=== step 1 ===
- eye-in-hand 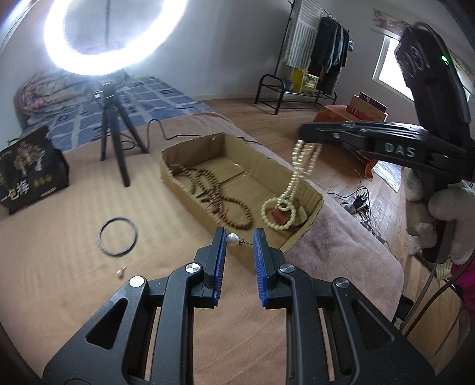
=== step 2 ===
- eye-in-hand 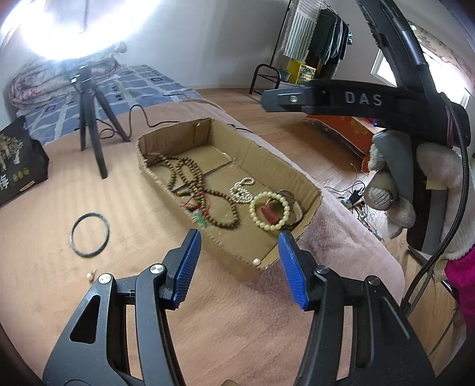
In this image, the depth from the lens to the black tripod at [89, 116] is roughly 21.5 cm.
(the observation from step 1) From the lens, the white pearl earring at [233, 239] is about 11.9 cm away.
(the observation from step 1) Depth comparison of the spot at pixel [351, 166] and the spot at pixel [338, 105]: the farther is the spot at pixel [338, 105].
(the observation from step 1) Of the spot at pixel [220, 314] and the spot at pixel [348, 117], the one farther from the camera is the spot at pixel [348, 117].
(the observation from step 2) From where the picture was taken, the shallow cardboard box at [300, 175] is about 27.4 cm away.
